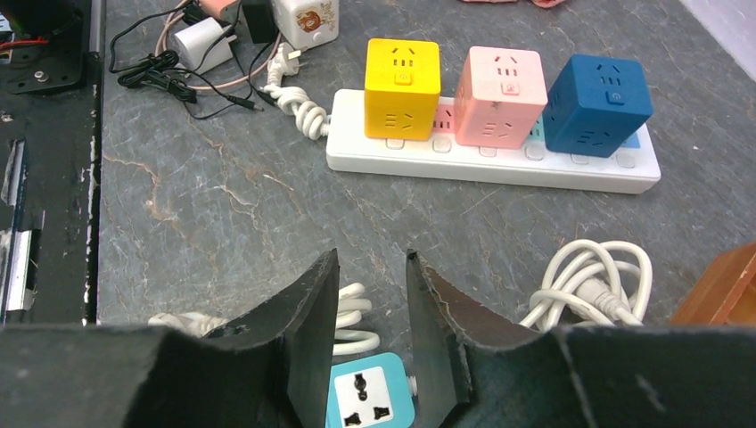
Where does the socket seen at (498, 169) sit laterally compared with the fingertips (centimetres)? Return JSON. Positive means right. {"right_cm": 11.0}
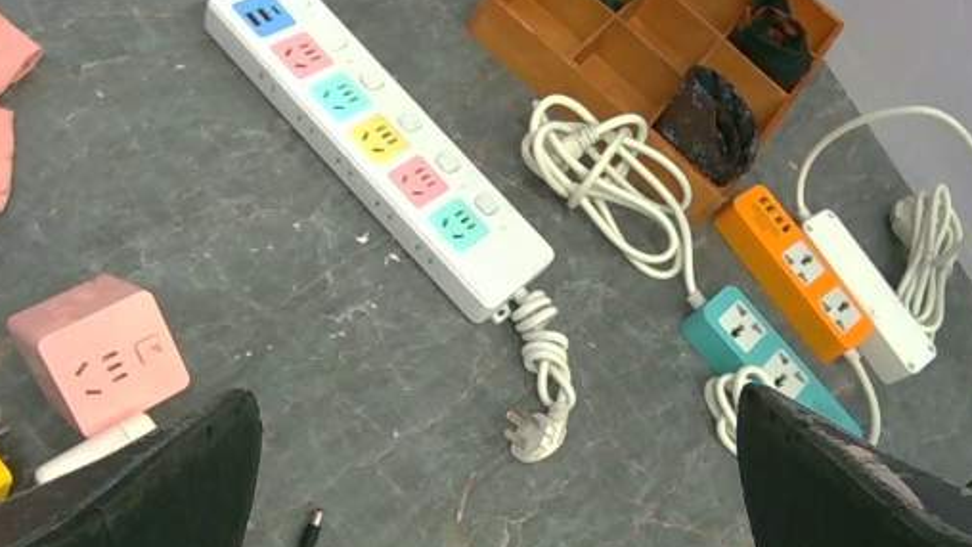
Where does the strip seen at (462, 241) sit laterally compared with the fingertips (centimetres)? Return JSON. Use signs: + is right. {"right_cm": -2.5}
